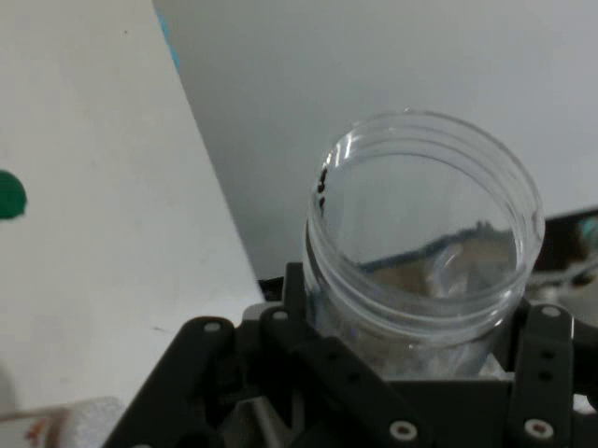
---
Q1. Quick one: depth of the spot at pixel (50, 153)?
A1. 58.8 centimeters

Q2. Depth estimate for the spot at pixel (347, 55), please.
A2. 105.7 centimeters

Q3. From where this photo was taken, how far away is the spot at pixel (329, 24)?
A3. 103.7 centimeters

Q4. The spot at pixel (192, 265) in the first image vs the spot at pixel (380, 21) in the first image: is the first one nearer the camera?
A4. yes

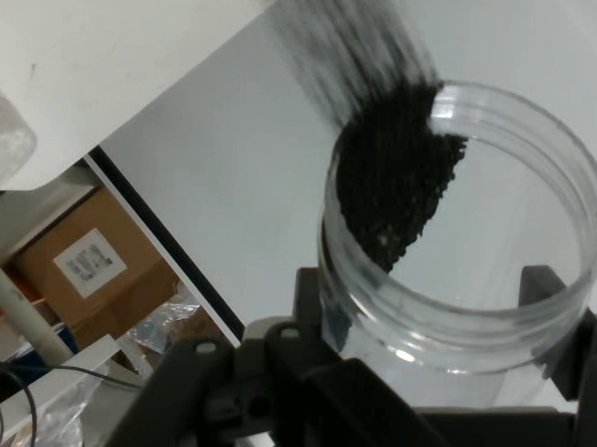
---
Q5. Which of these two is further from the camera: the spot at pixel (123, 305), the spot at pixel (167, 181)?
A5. the spot at pixel (123, 305)

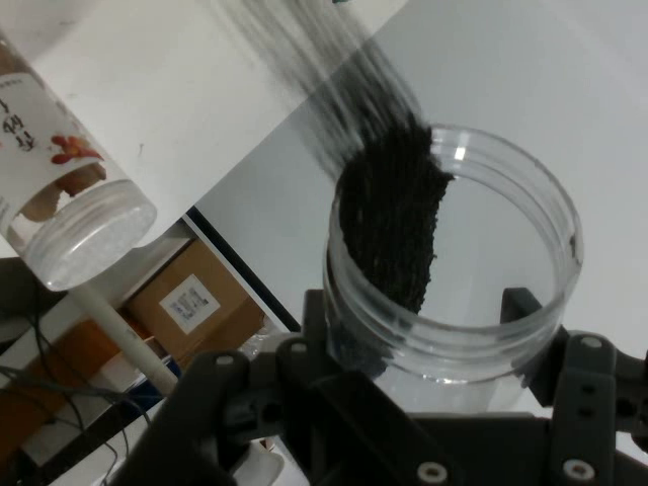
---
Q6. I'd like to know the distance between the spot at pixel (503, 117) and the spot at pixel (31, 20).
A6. 84.5 centimeters

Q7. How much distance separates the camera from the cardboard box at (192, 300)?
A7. 138.4 centimeters

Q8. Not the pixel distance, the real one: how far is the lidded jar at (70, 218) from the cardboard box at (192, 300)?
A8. 112.9 centimeters

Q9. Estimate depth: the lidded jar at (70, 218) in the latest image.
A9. 27.9 centimeters

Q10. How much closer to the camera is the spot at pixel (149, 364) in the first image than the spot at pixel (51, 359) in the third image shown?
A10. 59.7 centimeters

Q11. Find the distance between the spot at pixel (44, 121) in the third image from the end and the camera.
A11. 59.0 centimeters

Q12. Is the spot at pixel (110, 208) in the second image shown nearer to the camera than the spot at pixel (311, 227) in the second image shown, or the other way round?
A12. the spot at pixel (311, 227) in the second image shown

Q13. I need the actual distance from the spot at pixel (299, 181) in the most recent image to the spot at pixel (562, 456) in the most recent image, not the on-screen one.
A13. 106.0 centimeters

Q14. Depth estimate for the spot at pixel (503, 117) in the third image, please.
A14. 103.1 centimeters

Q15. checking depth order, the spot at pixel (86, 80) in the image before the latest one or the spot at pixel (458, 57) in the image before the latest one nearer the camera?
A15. the spot at pixel (86, 80) in the image before the latest one

